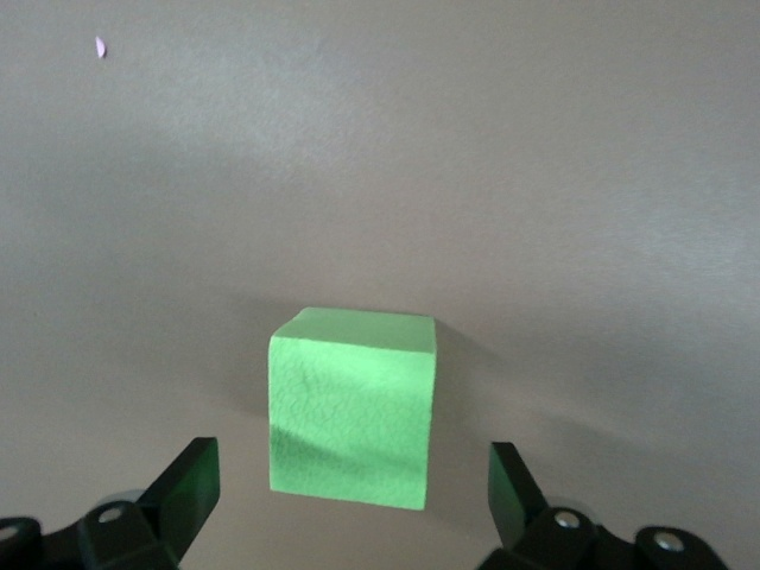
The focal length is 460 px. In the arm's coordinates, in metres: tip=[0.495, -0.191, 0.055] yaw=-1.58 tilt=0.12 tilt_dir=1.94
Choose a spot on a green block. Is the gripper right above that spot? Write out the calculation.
Green block: at (349, 405)
Spot straight below the gripper: (355, 462)
Gap right in the image ≈ -0.001 m
Gap up in the image ≈ 0.021 m
Image right, in the arm's axes = (cos(yaw), sin(yaw)) = (cos(-1.58), sin(-1.58)) = (-0.009, -1.000)
Image up, in the arm's axes = (-sin(yaw), cos(yaw)) = (1.000, -0.009)
Move = gap right × image right + gap up × image up = -0.001 × (-0.009, -1.000) + 0.021 × (1.000, -0.009) = (0.021, 0.001) m
Target = tip + move = (0.495, -0.191) + (0.021, 0.001) = (0.516, -0.190) m
Length of the move = √(0.021² + 0.001²) = 0.021 m
Lined up (within 0.02 m)? 0.021 ≥ 0.02, so no
